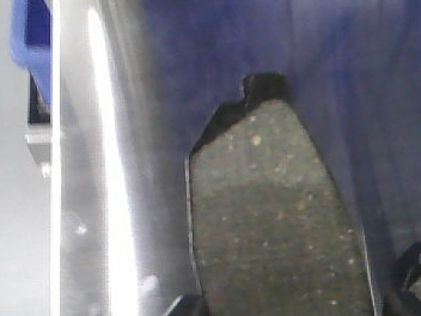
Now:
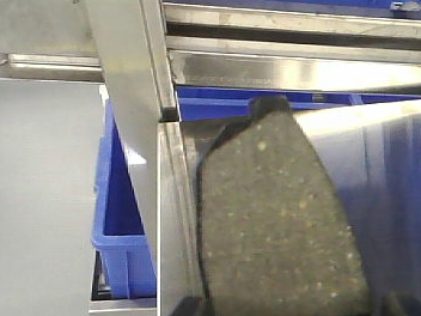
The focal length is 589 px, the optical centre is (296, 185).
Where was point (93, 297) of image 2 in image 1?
[31, 120]
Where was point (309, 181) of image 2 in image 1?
moved
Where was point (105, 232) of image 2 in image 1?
[28, 42]
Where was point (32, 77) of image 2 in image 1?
out of view
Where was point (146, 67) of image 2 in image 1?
out of view
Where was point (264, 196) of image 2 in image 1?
moved
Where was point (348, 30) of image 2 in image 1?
out of view
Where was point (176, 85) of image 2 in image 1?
out of view
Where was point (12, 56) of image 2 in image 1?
out of view
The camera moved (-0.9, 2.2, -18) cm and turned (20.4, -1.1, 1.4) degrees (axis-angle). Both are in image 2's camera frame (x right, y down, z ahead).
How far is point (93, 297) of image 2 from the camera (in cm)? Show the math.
In image 1: (31, 120)
Lens distortion: small
With the camera's turn undone = (31, 120) rotated by (-20.4, 1.1, -1.4) degrees = (39, 339)
Shift in x = 39 - 93 = -54 px
Pixels from centre = 39 - 296 = -257 px
Depth = (focal length * move right - pixels from centre * move ahead) / shift = (589 * (-0.9) - (-257) * (-18)) / (-54) = (-530.1 - 4626) / (-54) = -5156.1 / (-54) = 95.5 cm
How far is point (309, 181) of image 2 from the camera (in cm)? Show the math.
In image 1: it moved, so can't triangulate
Depth by eye ~ 12.3 cm
